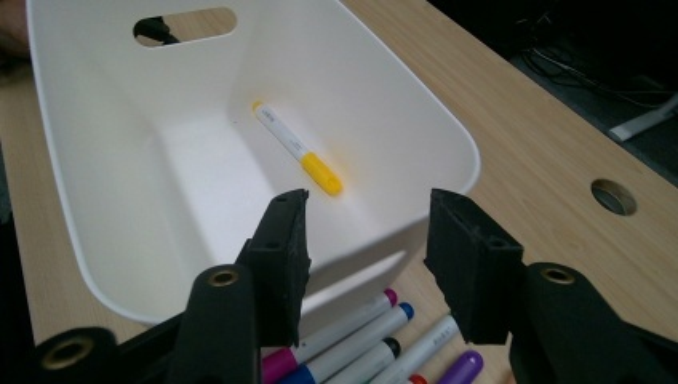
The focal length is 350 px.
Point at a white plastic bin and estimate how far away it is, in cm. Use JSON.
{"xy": [173, 167], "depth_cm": 31.7}
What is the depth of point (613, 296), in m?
0.302
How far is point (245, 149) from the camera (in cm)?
33.9
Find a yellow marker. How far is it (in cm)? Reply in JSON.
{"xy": [314, 165], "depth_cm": 31.9}
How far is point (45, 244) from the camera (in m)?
0.267
